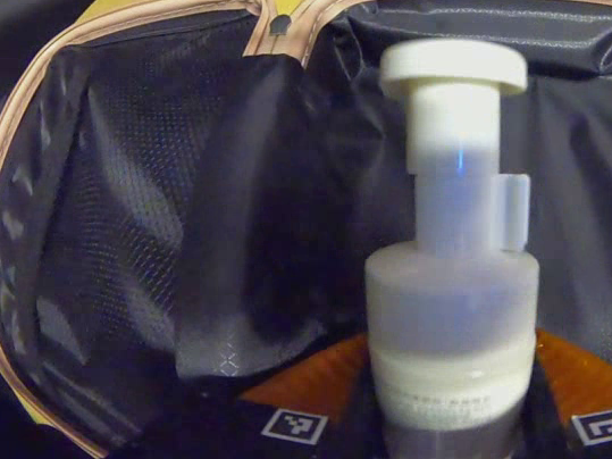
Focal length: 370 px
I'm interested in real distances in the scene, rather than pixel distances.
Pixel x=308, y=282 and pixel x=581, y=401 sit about 11 centimeters from each other.
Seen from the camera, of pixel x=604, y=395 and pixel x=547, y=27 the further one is pixel x=547, y=27.
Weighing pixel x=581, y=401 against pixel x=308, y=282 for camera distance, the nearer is pixel x=581, y=401.
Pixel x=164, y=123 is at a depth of 20 centimeters.
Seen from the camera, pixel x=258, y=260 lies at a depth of 14 centimeters.
